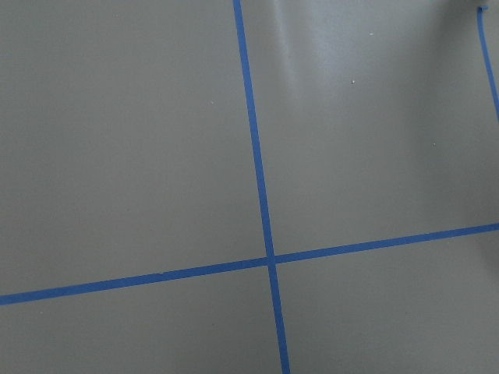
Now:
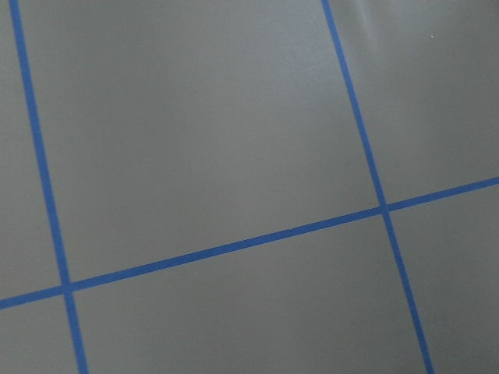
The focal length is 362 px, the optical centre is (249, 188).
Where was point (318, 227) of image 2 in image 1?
[193, 274]
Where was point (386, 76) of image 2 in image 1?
[295, 119]
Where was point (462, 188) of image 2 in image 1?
[362, 246]
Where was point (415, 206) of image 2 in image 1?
[306, 260]
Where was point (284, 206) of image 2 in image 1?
[157, 247]
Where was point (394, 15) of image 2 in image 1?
[315, 54]
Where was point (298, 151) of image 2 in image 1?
[183, 189]
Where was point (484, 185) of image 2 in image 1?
[387, 246]
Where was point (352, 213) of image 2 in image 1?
[234, 262]
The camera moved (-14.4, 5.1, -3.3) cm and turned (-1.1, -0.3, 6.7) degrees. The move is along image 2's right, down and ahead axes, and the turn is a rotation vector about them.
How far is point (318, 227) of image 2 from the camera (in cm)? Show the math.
In image 1: (193, 274)
Lens distortion: small
Corrected for the turn = (193, 274) rotated by (1.1, 0.3, -6.7) degrees = (205, 272)
Disparity in x = 205 − 318 = -113 px
Pixels from centre = 205 − 249 = -44 px
Depth = (focal length × move right − pixels from centre × move ahead) ÷ disparity = (362 × (-14.4) − (-44) × (-3.3)) ÷ (-113) = (-5212.8 − 145.2) ÷ (-113) = -5358 ÷ (-113) = 47.4 cm
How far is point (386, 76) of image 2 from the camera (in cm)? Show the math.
In image 1: (295, 119)
Lens distortion: small
Corrected for the turn = (295, 119) rotated by (1.1, 0.3, -6.7) degrees = (288, 107)
Disparity in x = 288 − 386 = -98 px
Pixels from centre = 288 − 249 = 39 px
Depth = (focal length × move right − pixels from centre × move ahead) ÷ disparity = (362 × (-14.4) − 39 × (-3.3)) ÷ (-98) = (-5212.8 − (-128.7)) ÷ (-98) = -5084.1 ÷ (-98) = 51.9 cm
